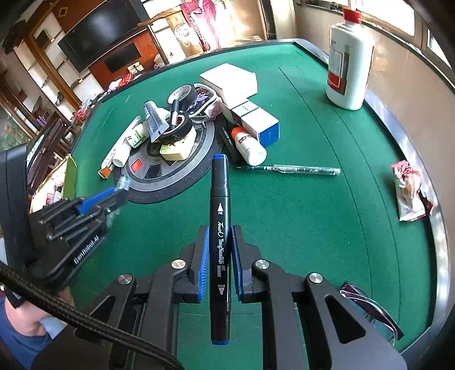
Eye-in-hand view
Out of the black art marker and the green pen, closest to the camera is the black art marker.
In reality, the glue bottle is 2.7 cm wide.
